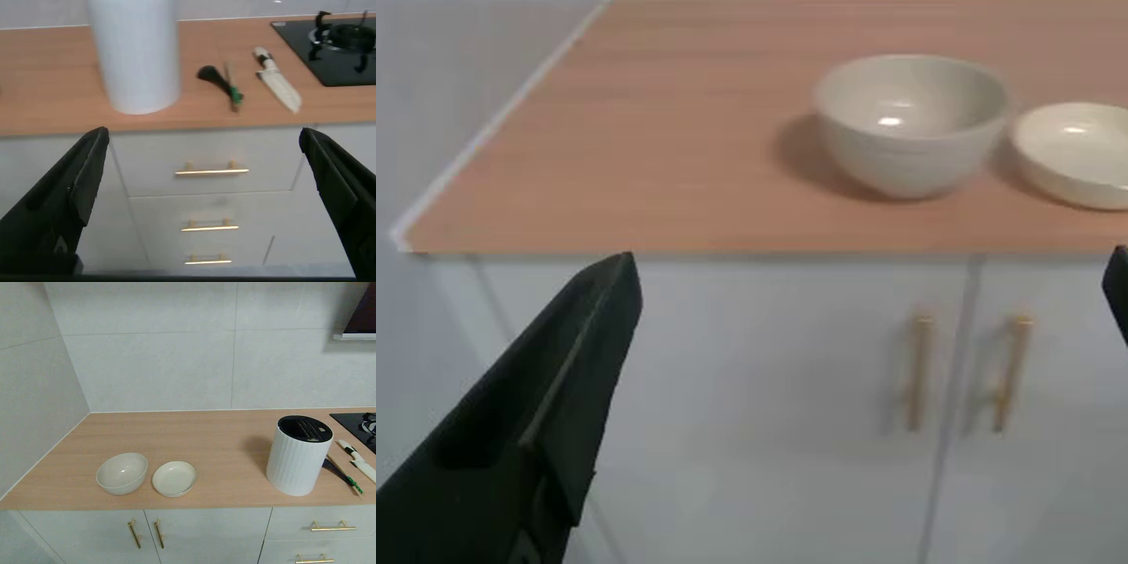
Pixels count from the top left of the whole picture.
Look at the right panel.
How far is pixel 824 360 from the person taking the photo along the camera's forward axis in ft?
1.52

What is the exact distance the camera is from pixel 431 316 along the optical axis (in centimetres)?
45.6

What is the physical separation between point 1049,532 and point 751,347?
15.16 inches

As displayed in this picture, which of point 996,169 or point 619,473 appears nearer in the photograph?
point 996,169

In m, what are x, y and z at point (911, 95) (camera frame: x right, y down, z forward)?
(0.117, -0.135, 0.455)

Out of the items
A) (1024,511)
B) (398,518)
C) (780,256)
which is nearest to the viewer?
(398,518)

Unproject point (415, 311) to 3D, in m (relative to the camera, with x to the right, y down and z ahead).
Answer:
(-0.218, 0.020, 0.442)

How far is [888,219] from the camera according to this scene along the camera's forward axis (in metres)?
0.38

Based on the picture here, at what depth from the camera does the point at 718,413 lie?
51.8cm

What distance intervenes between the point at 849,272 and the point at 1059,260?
133 millimetres

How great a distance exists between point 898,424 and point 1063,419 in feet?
0.44

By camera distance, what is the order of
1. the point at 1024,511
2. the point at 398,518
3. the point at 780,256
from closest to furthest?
the point at 398,518, the point at 780,256, the point at 1024,511

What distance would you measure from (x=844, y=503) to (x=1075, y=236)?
0.35 meters

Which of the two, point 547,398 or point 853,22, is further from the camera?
point 853,22

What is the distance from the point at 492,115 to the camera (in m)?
0.52

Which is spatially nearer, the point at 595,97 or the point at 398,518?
the point at 398,518

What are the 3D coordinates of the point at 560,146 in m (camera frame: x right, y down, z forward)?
(-0.138, -0.099, 0.488)

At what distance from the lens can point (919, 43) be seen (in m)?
0.62

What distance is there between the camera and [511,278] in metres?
0.44

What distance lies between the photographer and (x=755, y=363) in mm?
473

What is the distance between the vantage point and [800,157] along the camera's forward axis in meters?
0.45

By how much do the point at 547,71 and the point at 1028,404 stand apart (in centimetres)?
50.5

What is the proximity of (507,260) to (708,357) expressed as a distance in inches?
5.91
